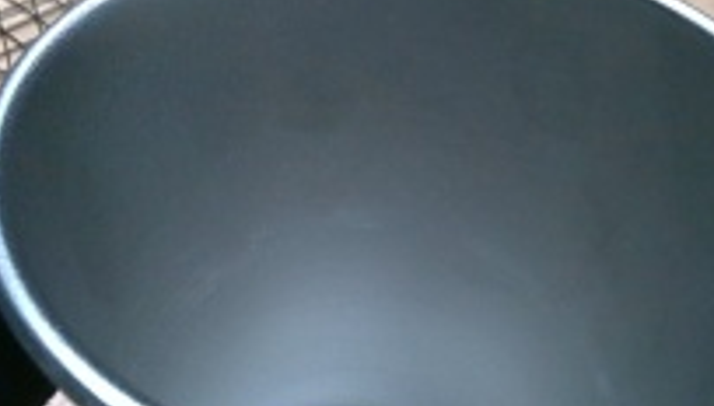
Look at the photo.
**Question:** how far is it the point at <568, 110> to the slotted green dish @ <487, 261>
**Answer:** can't see any slotted green dish

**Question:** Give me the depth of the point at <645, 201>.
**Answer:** 9.5 centimeters

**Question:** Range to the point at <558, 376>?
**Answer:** 11.8 centimeters

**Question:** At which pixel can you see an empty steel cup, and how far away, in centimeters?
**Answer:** <418, 246>, 13.2 centimeters

